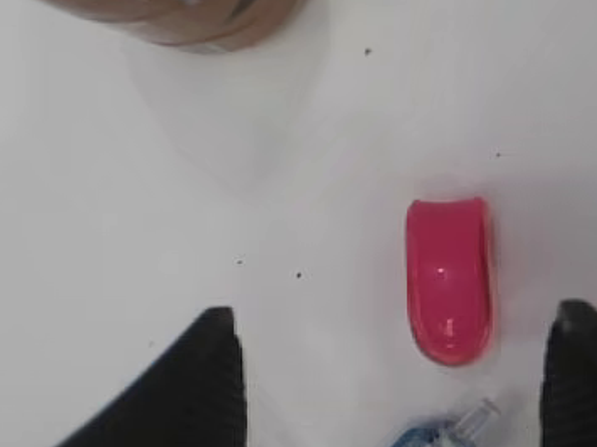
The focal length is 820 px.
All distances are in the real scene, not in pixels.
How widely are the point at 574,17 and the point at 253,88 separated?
9.0 centimetres

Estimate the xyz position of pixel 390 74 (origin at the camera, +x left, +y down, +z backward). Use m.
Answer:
(-0.025, -0.040, -0.221)

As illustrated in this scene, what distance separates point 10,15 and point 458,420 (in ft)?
0.561

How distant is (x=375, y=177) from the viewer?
223 mm

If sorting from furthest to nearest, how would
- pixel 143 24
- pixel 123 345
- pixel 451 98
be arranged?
pixel 123 345, pixel 451 98, pixel 143 24

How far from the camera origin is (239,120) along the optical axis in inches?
9.15

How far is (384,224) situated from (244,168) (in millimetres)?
42

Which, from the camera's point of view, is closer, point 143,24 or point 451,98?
point 143,24

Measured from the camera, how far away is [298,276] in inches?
9.04

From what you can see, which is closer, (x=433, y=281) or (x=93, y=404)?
(x=433, y=281)

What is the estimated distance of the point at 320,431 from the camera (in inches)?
9.04

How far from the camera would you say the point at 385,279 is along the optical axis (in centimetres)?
22.3

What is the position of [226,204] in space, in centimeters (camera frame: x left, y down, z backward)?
(2.0, -0.6, -23.4)

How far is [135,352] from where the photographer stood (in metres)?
0.243

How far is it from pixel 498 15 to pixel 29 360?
0.163 m

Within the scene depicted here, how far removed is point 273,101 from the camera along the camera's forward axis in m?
0.230

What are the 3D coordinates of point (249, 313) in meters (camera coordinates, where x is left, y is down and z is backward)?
(0.013, 0.025, -0.234)

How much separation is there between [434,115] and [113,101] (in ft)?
0.302

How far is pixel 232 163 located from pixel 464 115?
0.216ft

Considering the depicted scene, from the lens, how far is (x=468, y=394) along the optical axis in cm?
21.9

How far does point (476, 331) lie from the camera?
0.183 metres

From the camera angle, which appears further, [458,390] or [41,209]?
[41,209]

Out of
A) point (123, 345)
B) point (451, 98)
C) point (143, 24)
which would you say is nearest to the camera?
point (143, 24)
